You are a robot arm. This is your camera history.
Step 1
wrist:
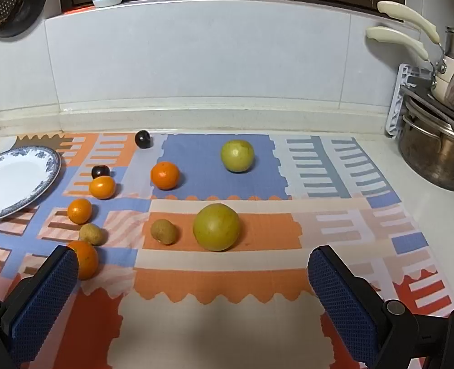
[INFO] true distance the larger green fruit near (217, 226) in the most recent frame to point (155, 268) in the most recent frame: 8 cm.
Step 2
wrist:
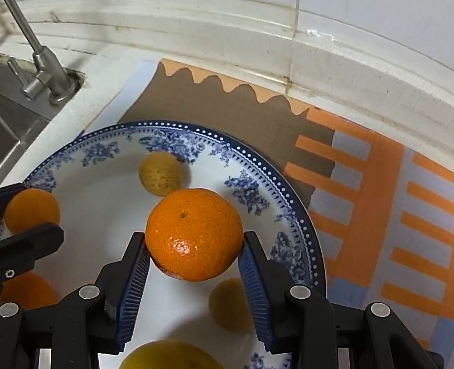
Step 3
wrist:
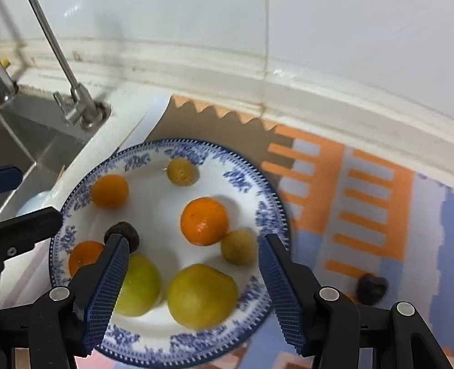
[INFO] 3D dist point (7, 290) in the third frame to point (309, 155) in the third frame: 35 cm.
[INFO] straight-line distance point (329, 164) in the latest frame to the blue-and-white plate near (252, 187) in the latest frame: 9 cm.
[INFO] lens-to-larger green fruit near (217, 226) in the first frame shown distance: 27 cm.
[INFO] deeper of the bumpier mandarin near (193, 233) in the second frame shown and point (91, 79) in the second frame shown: Point (91, 79) in the second frame shown.
